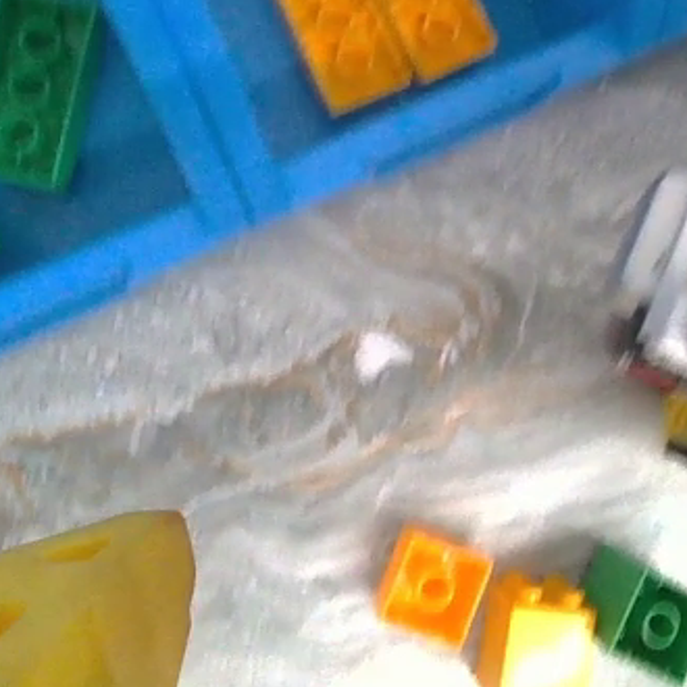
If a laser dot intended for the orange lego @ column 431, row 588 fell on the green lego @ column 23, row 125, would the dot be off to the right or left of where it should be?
Left.
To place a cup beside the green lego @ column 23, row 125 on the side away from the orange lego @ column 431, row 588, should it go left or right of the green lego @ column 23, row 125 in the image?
Left.
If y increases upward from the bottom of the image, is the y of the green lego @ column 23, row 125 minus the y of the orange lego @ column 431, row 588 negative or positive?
Positive.
